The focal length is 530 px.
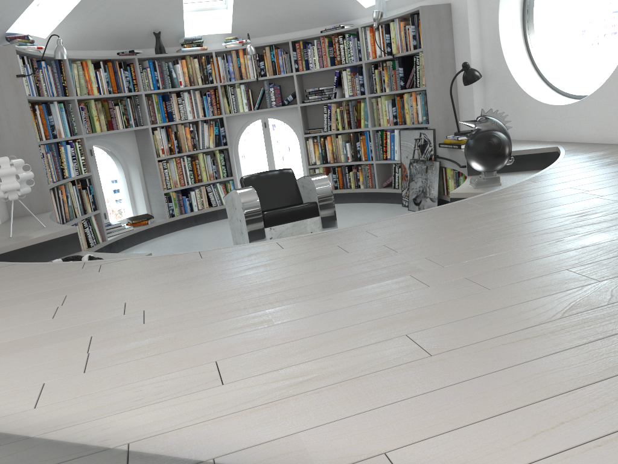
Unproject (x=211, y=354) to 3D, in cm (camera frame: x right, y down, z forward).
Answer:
(-26, 36, 141)

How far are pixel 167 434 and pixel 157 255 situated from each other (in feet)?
5.02

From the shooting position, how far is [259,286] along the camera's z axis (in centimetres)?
189

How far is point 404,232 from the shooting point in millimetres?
2323

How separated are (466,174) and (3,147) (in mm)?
3867

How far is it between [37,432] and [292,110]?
611 centimetres

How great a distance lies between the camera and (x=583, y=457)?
0.86 meters

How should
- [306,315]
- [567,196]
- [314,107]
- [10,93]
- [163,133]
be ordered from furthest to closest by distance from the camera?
[314,107], [163,133], [10,93], [567,196], [306,315]

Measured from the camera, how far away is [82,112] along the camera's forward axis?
17.8 feet

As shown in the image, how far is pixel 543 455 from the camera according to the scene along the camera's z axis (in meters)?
0.87

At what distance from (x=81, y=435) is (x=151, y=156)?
5413 millimetres

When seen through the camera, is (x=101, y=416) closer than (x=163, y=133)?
Yes

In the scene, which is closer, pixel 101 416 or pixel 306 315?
pixel 101 416

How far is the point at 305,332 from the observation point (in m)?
1.46

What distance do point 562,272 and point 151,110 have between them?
544 centimetres

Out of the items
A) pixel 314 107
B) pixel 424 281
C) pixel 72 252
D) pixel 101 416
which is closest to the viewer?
pixel 101 416

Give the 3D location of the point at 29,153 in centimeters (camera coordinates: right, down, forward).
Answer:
(-232, -52, 444)

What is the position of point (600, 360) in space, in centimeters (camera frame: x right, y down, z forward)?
(61, 30, 112)

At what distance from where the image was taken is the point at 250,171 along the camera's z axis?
31529mm

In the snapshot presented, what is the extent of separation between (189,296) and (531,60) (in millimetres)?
4308

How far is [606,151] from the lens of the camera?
12.0 ft

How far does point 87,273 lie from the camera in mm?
2376

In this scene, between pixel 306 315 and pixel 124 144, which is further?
pixel 124 144
